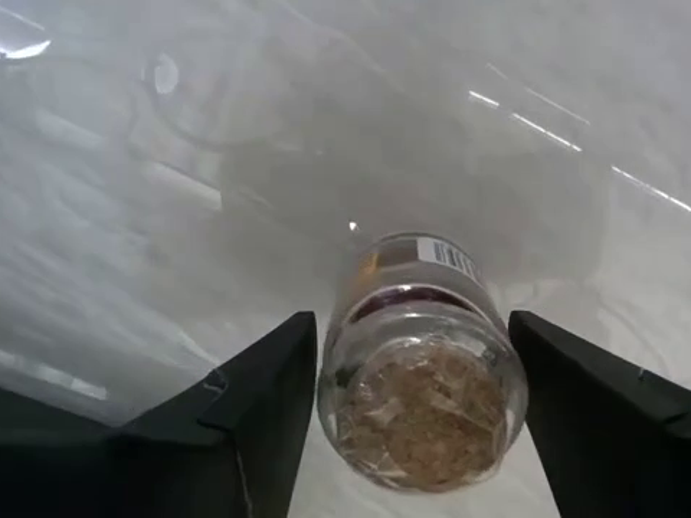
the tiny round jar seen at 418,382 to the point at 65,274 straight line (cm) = 11.7
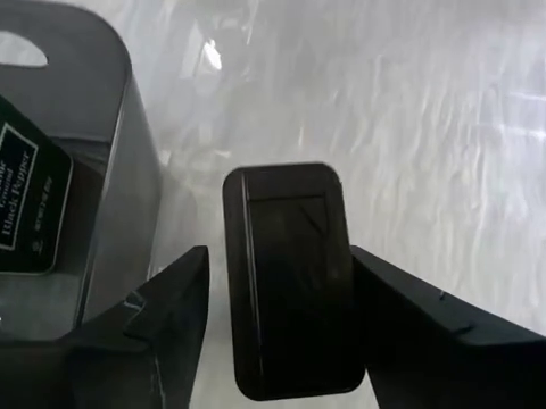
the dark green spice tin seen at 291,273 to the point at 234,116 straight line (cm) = 12.5
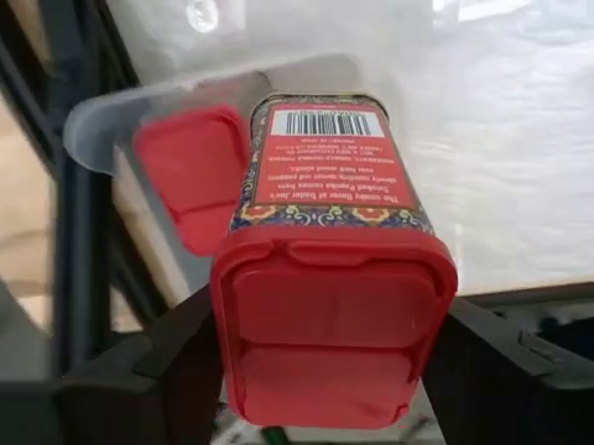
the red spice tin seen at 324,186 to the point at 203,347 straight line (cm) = 4.0
